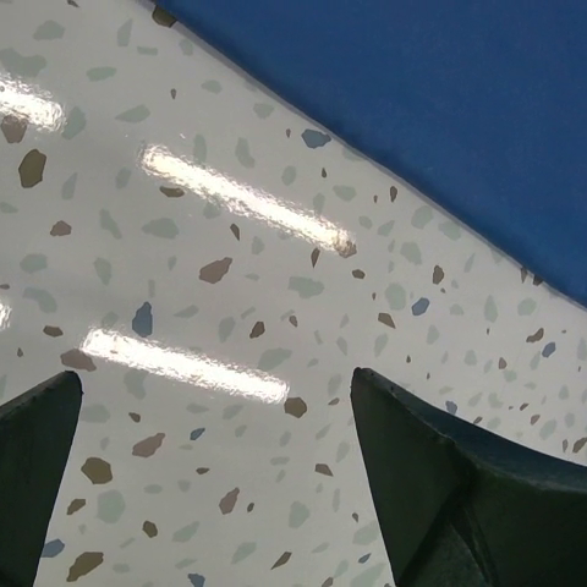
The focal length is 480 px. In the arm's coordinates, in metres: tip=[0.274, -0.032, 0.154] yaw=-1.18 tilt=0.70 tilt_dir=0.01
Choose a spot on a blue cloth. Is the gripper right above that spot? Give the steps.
Blue cloth: at (488, 100)
Spot straight below the gripper: (153, 292)
Offset right in the picture ≈ 0.228 m
Offset up in the picture ≈ 0.120 m
Picture right, in the arm's axes = (cos(yaw), sin(yaw)) = (cos(-1.18), sin(-1.18)) = (0.381, -0.925)
Picture up, in the arm's axes = (-sin(yaw), cos(yaw)) = (0.925, 0.381)
Move = offset right × picture right + offset up × picture up = 0.228 × (0.381, -0.925) + 0.120 × (0.925, 0.381) = (0.198, -0.165) m
Goal = tip + move = (0.274, -0.032) + (0.198, -0.165) = (0.472, -0.197) m
Length of the move = √(0.198² + (-0.165)²) = 0.258 m
Lined up (within 0.02 m)? 0.258 ≥ 0.02, so no
